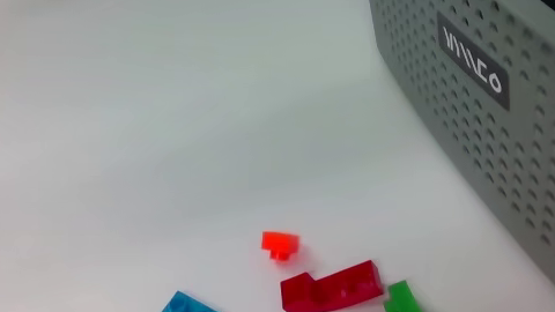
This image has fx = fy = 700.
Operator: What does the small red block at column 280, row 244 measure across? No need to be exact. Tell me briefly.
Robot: Maybe 0.02 meters.
